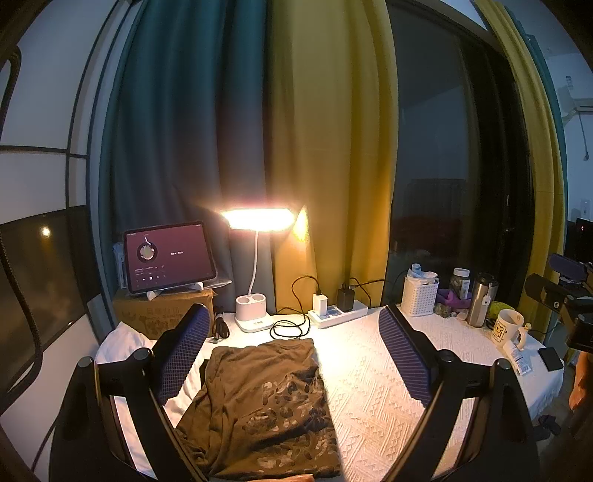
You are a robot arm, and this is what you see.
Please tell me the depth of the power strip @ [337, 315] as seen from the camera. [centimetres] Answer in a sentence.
It's roughly 64.8 centimeters from the lens.
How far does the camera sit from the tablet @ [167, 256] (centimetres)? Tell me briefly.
51.7 centimeters or so.
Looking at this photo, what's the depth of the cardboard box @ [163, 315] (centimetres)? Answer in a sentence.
Its depth is about 47.2 centimeters.
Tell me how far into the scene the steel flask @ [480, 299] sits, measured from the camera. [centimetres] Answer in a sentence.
The depth is 48.6 centimeters.
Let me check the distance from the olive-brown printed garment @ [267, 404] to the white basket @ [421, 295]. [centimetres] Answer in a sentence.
It's about 54.6 centimeters.
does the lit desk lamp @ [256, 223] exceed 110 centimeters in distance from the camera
No
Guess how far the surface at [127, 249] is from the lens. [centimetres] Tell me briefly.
Roughly 46.4 centimeters.
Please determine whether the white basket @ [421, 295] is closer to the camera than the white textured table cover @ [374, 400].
No
